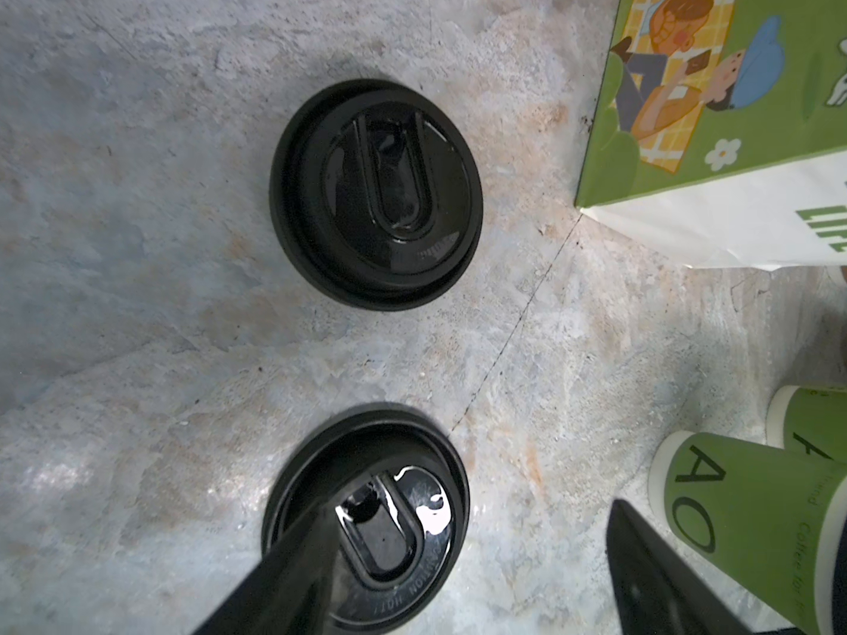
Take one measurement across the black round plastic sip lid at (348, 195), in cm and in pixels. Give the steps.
Physical size ~ 8.2 cm
Opposite edges: (270, 195), (481, 195)
Size in the image = 481 - 270 = 211 px
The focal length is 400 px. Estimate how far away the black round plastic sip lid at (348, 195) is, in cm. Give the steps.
Distance = focal length * physical size / size in the image = 400 * 8.2 / 211 = 15.5 cm
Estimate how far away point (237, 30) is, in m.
0.157
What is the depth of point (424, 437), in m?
0.189
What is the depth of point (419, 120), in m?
0.158
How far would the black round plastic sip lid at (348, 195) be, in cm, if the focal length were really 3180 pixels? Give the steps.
Distance = focal length * physical size / size in the image = 3180 * 8.2 / 211 = 123.6 cm
